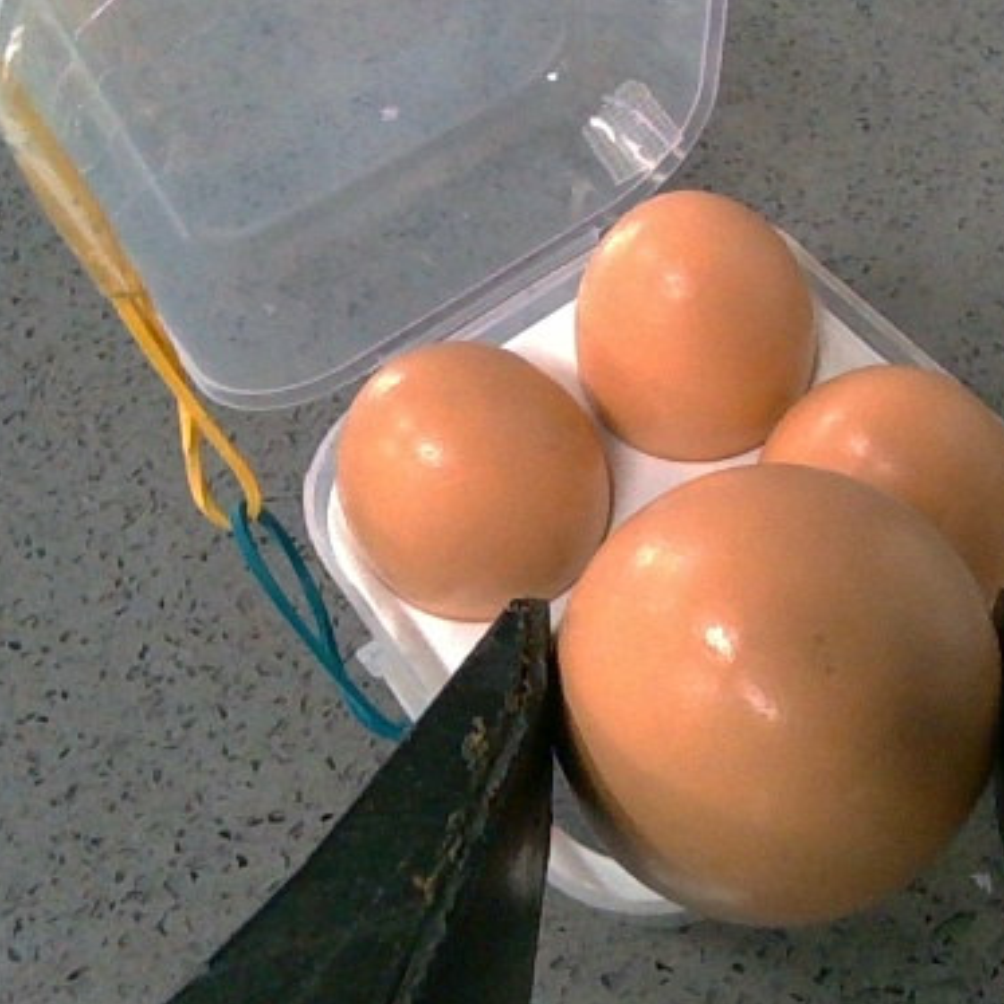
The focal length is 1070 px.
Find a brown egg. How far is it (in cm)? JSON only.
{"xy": [779, 645], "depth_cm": 8.5}
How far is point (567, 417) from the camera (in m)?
0.17
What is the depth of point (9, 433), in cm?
22.9
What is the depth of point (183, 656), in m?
0.20
